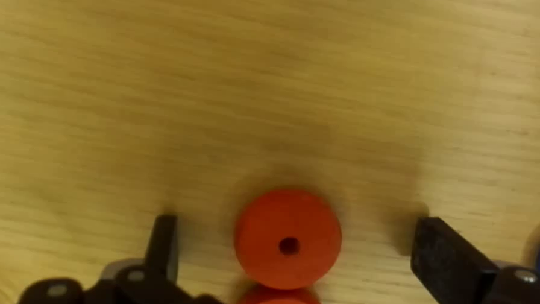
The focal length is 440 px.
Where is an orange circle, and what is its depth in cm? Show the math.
Position in the image: (288, 227)
Edge pixels: (235, 239), (341, 239)
Apparent span = 341 - 235 = 106 px
Real span: about 3.6 cm
Distance from the camera = focal length * real span / apparent span = 440 * 3.6 / 106 = 14.9 cm
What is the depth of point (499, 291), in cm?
10.6
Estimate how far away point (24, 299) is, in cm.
10.4
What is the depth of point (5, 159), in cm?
14.8
